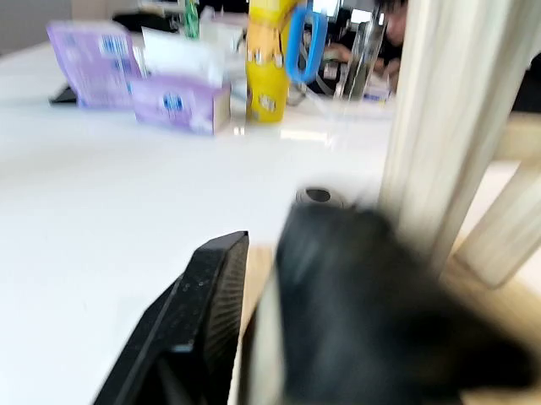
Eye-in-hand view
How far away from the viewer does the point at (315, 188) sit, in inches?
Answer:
11.7 in
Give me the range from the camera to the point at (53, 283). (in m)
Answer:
0.165 m
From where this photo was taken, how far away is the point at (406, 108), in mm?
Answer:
100 mm
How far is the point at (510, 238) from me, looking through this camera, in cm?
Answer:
17.1 cm
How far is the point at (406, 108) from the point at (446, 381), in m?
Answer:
0.092 m
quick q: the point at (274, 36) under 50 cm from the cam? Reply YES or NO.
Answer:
YES
